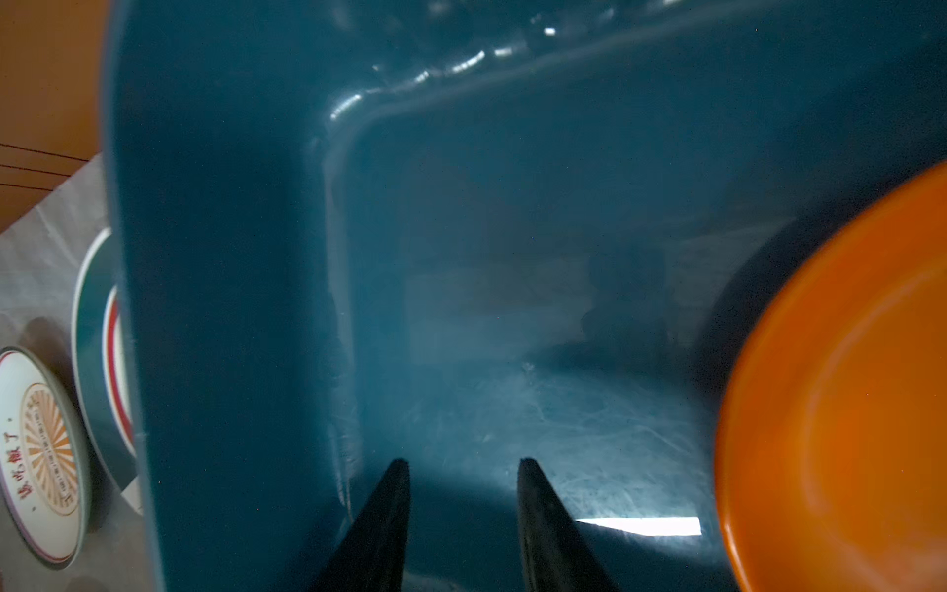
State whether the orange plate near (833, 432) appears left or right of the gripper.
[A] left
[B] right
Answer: B
